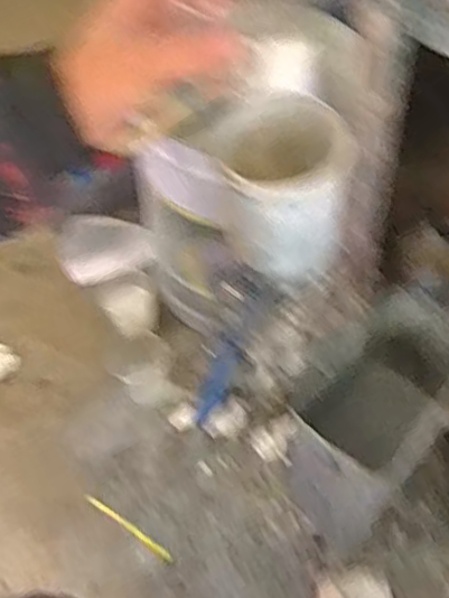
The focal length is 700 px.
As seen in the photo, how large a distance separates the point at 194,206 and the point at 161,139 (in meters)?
0.098

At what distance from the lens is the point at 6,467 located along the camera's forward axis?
0.857 meters

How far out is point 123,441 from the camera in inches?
34.00

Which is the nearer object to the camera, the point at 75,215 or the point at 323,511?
the point at 323,511

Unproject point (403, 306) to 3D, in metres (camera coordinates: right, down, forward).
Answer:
(0.177, 0.007, 0.688)

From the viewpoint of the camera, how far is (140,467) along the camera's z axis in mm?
846

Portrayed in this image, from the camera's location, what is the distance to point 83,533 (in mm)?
811

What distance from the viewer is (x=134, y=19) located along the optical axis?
41.4 centimetres

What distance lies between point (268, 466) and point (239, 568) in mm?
118

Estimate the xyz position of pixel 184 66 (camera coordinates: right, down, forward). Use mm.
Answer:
(-23, -135, 399)

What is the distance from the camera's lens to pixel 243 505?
0.808m

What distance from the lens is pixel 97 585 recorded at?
2.561ft

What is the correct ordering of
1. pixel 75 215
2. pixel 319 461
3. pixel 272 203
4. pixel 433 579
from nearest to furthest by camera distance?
pixel 272 203
pixel 319 461
pixel 433 579
pixel 75 215

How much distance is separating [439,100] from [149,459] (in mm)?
797

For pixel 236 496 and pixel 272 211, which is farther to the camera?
pixel 236 496

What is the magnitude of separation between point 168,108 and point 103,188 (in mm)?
337

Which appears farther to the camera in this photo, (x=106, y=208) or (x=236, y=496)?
(x=106, y=208)

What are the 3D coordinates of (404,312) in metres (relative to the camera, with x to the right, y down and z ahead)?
(0.179, 0.013, 0.691)

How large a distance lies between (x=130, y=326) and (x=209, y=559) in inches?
11.85

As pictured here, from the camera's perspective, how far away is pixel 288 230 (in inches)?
19.35

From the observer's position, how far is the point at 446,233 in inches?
31.06

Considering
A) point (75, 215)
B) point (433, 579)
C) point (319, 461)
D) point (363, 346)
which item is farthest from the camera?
point (75, 215)

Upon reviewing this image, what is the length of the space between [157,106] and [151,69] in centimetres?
27.4
